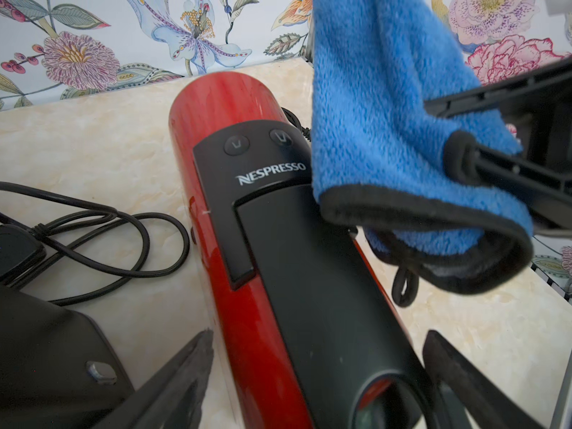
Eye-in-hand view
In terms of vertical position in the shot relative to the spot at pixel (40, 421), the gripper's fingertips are further up.
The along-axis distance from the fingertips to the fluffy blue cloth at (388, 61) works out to 62 millimetres.
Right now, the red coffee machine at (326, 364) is 19 millimetres from the gripper tips.
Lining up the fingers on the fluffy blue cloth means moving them 31 millimetres right and 95 millimetres up.
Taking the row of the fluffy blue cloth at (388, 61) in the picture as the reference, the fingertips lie below it.
